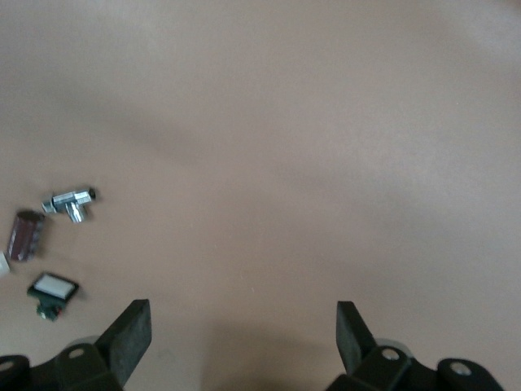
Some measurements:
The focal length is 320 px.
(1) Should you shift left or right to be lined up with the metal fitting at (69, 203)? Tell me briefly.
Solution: The metal fitting at (69, 203)? left.
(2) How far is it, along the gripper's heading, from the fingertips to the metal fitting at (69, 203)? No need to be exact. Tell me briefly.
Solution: 218 mm from the fingertips.
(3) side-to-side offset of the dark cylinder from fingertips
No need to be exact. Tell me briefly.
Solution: 275 mm to the left, approximately.
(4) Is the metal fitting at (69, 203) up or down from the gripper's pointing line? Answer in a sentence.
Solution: Move the gripper up.
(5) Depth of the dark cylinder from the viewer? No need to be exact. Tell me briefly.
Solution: 379 mm, roughly.
